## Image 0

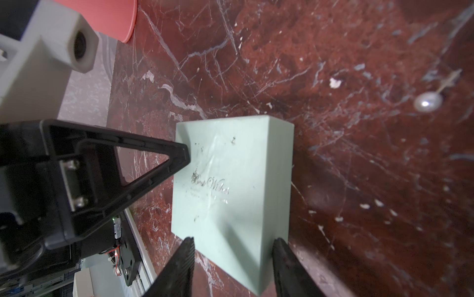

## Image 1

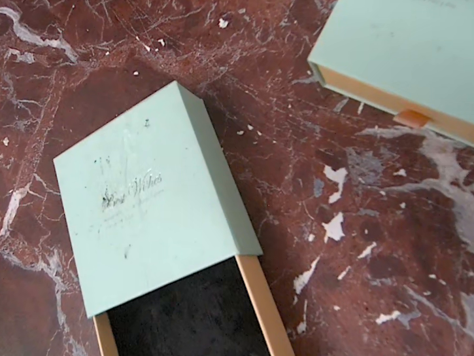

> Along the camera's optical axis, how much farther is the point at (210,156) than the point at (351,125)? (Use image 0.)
~2.3 cm
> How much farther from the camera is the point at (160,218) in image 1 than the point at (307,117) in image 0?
11.5 cm
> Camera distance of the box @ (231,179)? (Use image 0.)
~10.1 cm
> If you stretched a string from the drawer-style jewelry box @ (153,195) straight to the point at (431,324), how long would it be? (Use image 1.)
~13.3 cm
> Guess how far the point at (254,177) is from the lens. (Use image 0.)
~9.0 cm
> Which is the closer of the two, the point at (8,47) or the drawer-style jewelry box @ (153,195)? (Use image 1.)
The drawer-style jewelry box @ (153,195)
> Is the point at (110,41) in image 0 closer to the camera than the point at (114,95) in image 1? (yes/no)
No
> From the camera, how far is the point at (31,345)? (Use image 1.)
~28.3 cm
